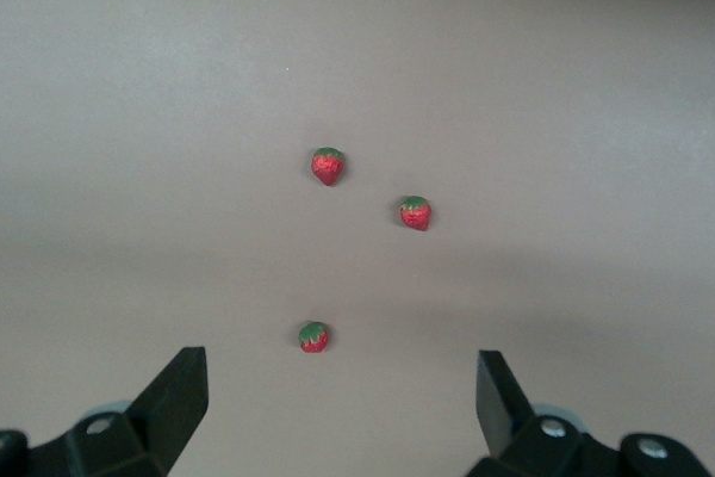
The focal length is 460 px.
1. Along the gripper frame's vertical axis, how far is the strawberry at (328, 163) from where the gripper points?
5.3 centimeters up
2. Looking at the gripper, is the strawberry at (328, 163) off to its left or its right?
Left
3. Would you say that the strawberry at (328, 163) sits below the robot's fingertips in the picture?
No
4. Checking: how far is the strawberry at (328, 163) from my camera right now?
46.2 centimeters
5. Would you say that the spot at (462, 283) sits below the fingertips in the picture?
No
